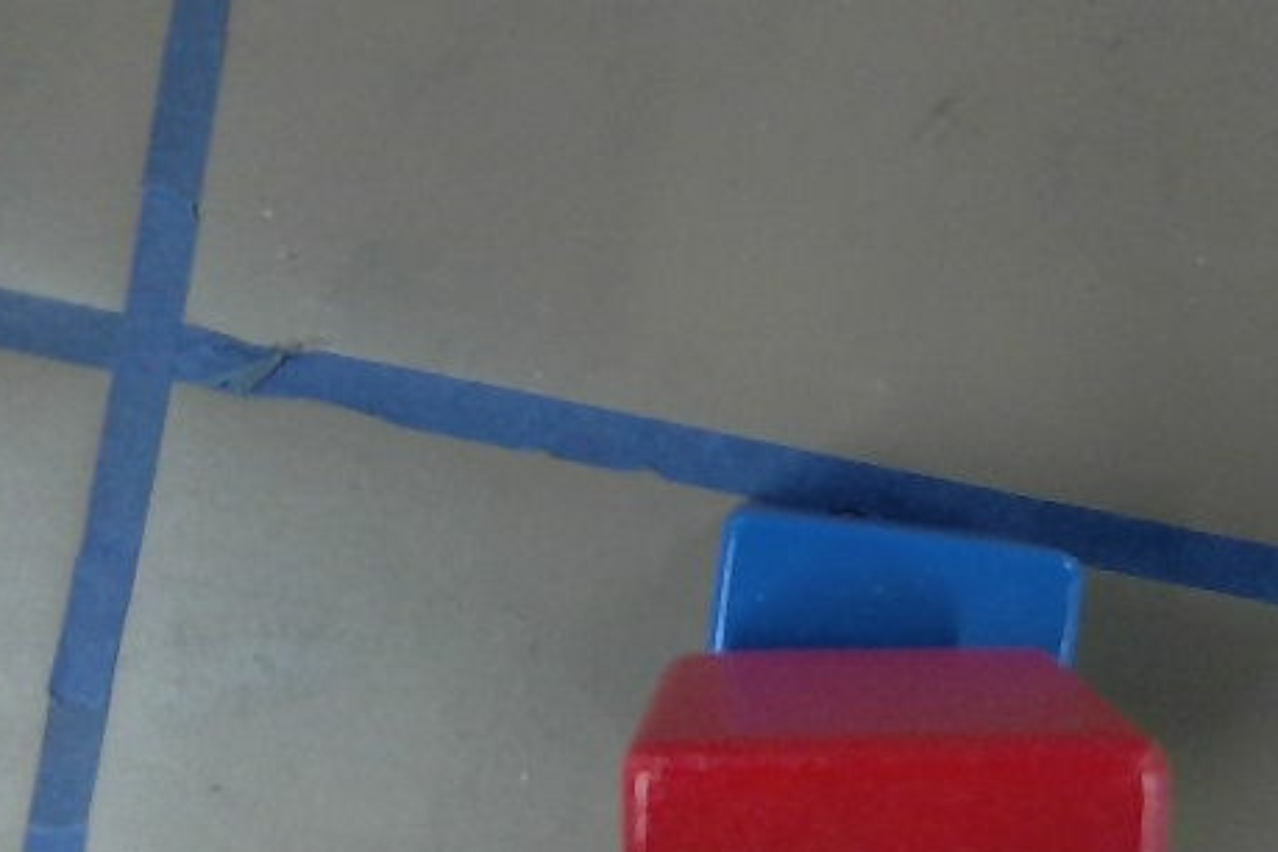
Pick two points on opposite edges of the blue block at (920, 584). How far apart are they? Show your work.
Real size ≈ 4.9 cm
Opposite edges: (721, 578), (1082, 590)
Size in the image = √((1082 − 721)² + (590 − 578)²) = 361 px
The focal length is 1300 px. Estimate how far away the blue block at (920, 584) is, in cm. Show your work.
Depth = focal length × real size ÷ size in the image = 1300 × 4.9 ÷ 361 = 17.6 cm
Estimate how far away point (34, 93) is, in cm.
21.6
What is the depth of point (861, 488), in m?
0.224
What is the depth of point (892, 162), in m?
0.221
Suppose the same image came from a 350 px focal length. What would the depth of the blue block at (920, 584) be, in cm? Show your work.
Depth = focal length × real size ÷ size in the image = 350 × 4.9 ÷ 361 = 4.8 cm
